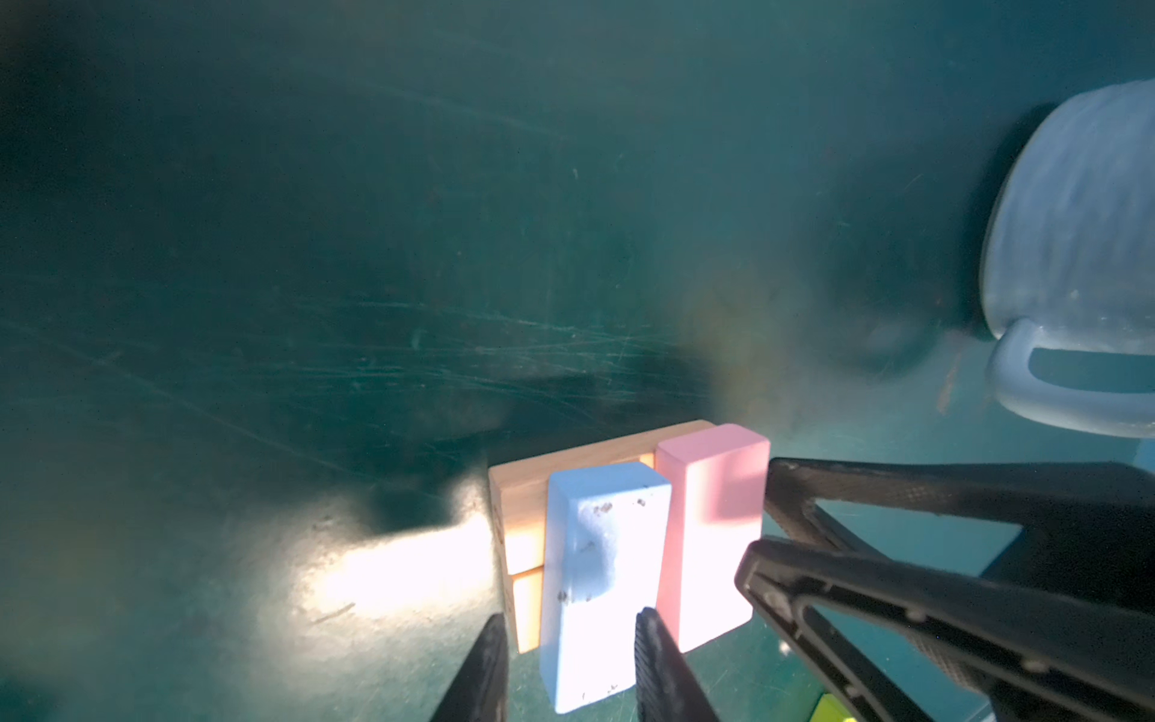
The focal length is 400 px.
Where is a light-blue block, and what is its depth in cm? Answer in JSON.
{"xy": [607, 512], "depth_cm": 9.5}
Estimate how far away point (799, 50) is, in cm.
11.9
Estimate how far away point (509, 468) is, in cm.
11.1
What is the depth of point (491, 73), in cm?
8.9
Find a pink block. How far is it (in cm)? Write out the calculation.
Position in the image: (711, 462)
Opposite edges: (712, 428), (712, 638)
Span in pixels = 638 − 428 = 210 px
True span ≈ 6.0 cm
Depth = focal length × true span / span in pixels = 400 × 6.0 / 210 = 11.4 cm
